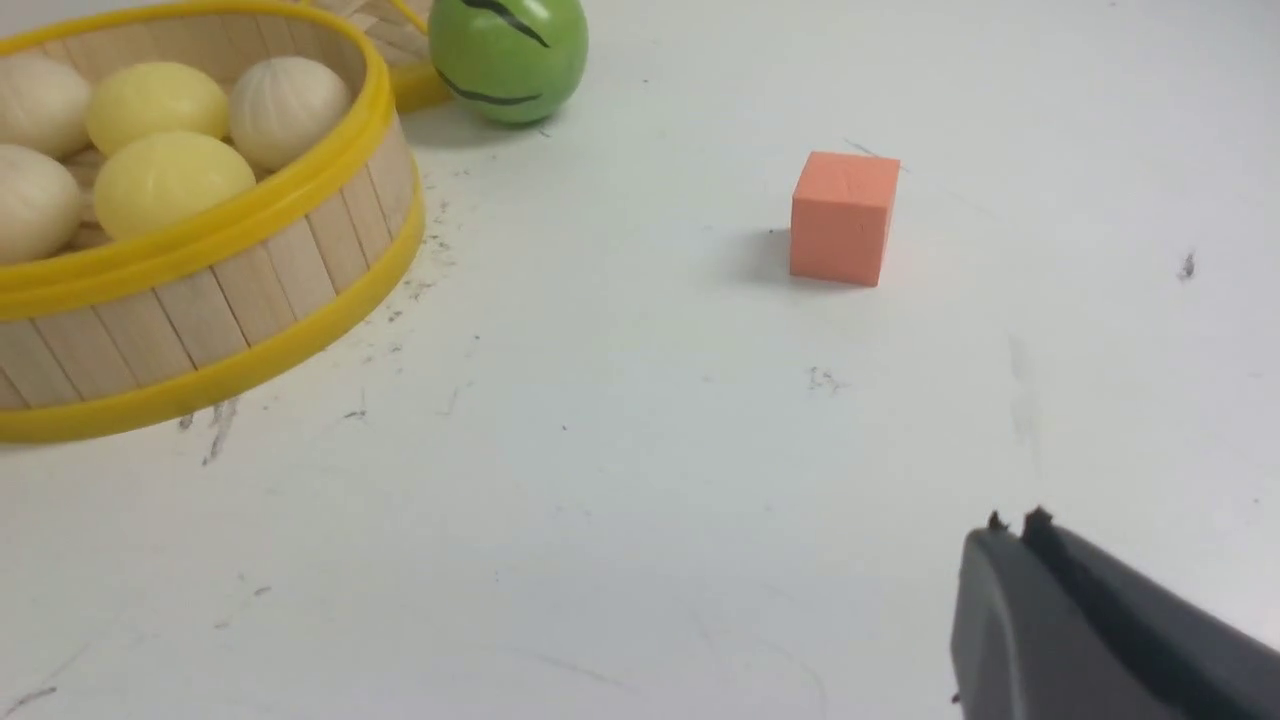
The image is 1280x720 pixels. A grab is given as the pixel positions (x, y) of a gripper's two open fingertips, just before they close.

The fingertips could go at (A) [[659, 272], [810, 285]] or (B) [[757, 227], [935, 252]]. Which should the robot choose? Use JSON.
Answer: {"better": "B", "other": "slips"}

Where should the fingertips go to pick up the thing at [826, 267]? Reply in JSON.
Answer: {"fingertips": [[768, 232], [918, 247]]}

